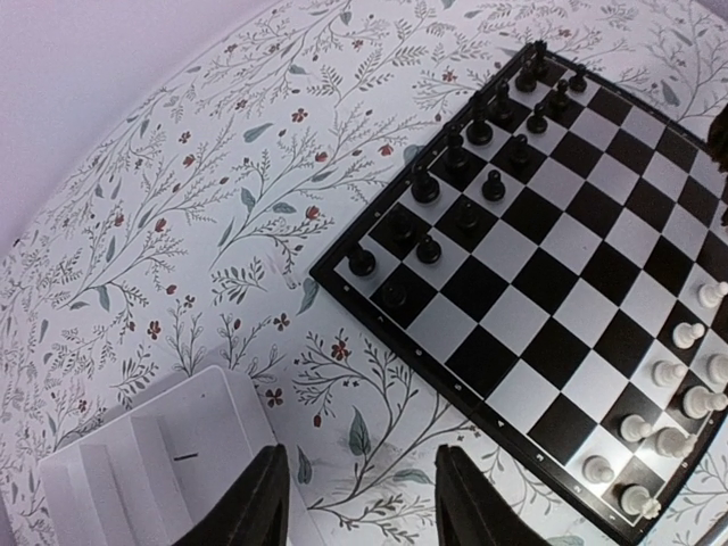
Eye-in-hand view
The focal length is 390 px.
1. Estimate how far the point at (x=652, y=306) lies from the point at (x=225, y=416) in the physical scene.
30.0 cm
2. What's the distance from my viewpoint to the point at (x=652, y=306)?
19.3 cm
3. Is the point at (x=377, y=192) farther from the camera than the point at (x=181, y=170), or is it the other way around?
the point at (x=181, y=170)
